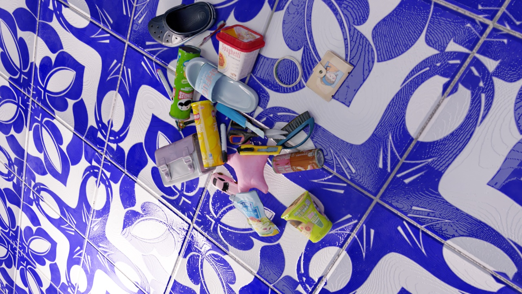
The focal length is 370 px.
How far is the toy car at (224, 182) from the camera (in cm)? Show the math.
Edges: (211, 176), (238, 190)
Physical size across the line of sight: about 10.4 cm
Size in pixels = sqrt((238 - 211)^2 + (190 - 176)^2) = 30 px
Depth = focal length * physical size / size in pixels = 370 * 10.4 / 30 = 128.3 cm
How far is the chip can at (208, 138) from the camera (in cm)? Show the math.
Edges: (201, 100), (214, 166)
Physical size across the line of sight: about 21.7 cm
Size in pixels = sqrt((214 - 201)^2 + (166 - 100)^2) = 67 px
Depth = focal length * physical size / size in pixels = 370 * 21.7 / 67 = 119.8 cm
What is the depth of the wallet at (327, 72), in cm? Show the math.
Edges: (340, 57), (315, 92)
Physical size across the line of sight: about 11.7 cm
Size in pixels = sqrt((340 - 315)^2 + (92 - 57)^2) = 43 px
Depth = focal length * physical size / size in pixels = 370 * 11.7 / 43 = 100.7 cm
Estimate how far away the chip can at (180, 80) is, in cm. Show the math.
Edges: (190, 45), (179, 120)
Physical size across the line of sight: about 24.3 cm
Size in pixels = sqrt((190 - 179)^2 + (120 - 45)^2) = 76 px
Depth = focal length * physical size / size in pixels = 370 * 24.3 / 76 = 118.3 cm
